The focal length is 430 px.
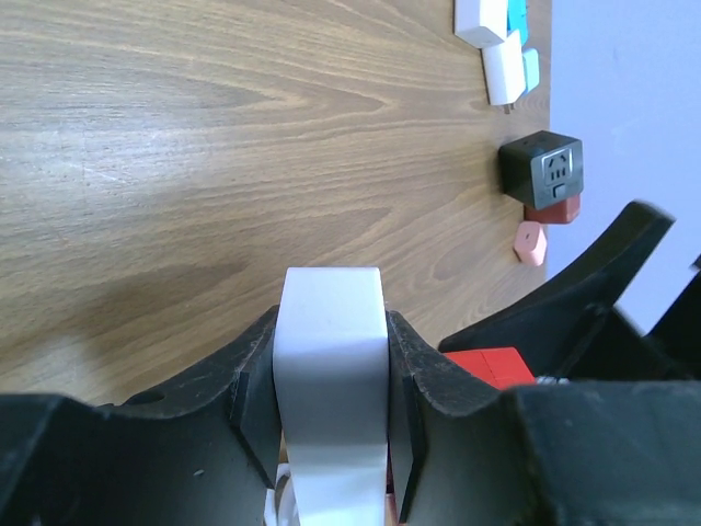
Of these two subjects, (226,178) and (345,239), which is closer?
(226,178)

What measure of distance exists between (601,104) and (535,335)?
0.536 metres

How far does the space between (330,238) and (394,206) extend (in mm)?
74

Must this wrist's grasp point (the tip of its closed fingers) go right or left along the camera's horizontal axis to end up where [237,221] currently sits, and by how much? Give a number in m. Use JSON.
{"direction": "left", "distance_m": 0.050}

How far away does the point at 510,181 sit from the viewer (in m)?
0.460

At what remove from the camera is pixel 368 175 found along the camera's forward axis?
0.285 m

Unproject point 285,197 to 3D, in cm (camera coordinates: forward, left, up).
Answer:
(23.0, 3.7, 3.8)

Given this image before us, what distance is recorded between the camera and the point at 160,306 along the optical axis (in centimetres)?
18.0

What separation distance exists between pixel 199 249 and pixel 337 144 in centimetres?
11.1

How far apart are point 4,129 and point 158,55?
0.207ft

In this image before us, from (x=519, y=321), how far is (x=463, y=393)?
5.46 inches

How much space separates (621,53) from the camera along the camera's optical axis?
1.860 feet

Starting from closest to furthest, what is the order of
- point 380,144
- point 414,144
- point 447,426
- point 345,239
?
point 447,426 → point 345,239 → point 380,144 → point 414,144

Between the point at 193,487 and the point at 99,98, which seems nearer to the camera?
the point at 193,487

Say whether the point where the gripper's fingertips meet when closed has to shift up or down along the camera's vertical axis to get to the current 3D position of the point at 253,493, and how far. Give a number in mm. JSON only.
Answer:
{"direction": "down", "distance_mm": 34}

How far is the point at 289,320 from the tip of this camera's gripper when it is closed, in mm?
33

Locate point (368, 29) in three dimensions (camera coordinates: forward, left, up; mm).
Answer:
(271, -10, 153)

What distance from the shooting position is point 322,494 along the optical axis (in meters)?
0.150

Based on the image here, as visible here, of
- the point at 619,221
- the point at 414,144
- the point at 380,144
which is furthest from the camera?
the point at 414,144

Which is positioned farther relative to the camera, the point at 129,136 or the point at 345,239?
the point at 345,239

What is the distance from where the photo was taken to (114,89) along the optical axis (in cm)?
15.8

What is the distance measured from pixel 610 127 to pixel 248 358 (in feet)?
2.186

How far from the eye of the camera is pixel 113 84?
15.8cm

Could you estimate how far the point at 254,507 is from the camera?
0.097 metres

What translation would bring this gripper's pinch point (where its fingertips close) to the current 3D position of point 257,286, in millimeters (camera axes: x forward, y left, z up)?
(71, 43, 7)

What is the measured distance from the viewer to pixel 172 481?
0.058 metres

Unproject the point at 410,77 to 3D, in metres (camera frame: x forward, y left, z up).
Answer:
(0.314, -0.042, 0.141)
